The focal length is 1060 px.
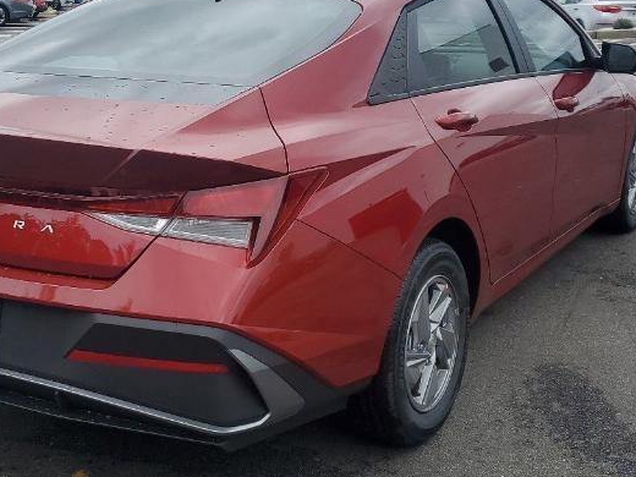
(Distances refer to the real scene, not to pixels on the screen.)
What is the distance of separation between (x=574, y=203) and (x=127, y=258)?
115 inches

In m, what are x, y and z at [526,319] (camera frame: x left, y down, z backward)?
(-0.95, 0.37, -4.88)

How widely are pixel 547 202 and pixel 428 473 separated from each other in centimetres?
165

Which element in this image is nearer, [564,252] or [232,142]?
[232,142]

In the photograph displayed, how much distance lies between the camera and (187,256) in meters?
2.66

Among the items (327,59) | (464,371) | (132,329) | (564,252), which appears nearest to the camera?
(132,329)

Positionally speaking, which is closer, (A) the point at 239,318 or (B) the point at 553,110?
(A) the point at 239,318

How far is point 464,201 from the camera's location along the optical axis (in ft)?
12.0

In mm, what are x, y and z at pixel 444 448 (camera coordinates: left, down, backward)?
(-421, 701, -3575)

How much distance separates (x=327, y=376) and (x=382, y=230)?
1.53 ft

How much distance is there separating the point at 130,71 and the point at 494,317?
90.9 inches

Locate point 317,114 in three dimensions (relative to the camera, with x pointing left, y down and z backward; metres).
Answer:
(0.00, -0.36, -3.07)

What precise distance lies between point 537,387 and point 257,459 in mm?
1239

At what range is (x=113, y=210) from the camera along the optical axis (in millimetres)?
2730

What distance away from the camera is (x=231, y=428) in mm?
2767

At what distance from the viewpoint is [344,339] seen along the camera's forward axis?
3.01 metres

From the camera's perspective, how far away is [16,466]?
3.35 meters

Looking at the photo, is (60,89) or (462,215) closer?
(60,89)

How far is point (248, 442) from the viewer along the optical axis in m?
2.84

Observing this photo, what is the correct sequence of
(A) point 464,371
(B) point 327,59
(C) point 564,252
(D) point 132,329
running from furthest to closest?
(C) point 564,252, (A) point 464,371, (B) point 327,59, (D) point 132,329

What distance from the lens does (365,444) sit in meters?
3.55

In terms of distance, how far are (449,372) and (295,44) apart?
1.26m

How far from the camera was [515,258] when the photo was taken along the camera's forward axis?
4.34m
